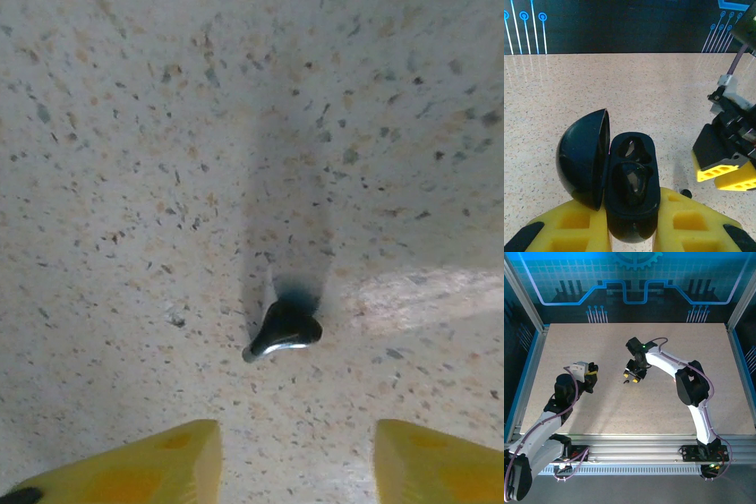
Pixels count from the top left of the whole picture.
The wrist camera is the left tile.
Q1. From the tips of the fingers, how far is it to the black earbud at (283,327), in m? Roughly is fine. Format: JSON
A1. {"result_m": 0.04}

